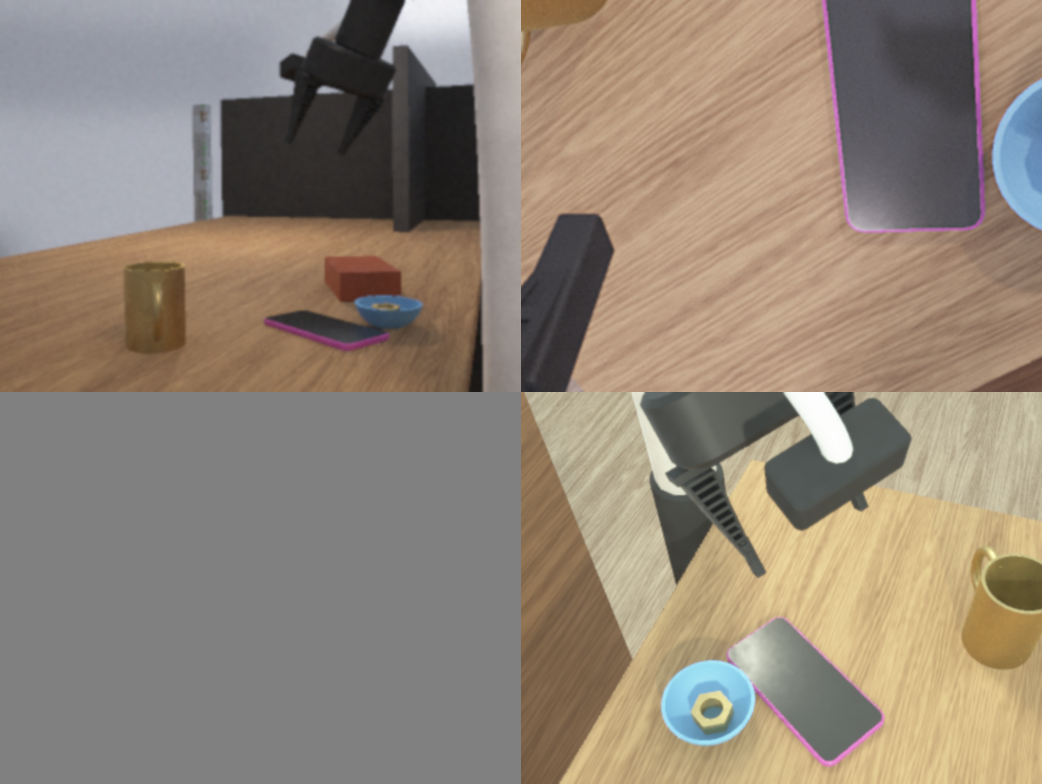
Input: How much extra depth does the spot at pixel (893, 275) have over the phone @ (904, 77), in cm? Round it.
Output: approximately 5 centimetres
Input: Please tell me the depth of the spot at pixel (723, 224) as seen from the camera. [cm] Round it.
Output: approximately 36 centimetres
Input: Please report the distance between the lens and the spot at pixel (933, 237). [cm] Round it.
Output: approximately 33 centimetres
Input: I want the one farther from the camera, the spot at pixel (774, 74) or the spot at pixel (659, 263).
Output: the spot at pixel (659, 263)
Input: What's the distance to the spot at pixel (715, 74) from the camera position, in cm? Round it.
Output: approximately 33 centimetres
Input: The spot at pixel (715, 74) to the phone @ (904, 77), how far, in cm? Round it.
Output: approximately 10 centimetres
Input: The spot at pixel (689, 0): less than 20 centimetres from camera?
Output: no
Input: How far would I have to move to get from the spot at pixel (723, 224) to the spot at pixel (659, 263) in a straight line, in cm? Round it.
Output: approximately 5 centimetres
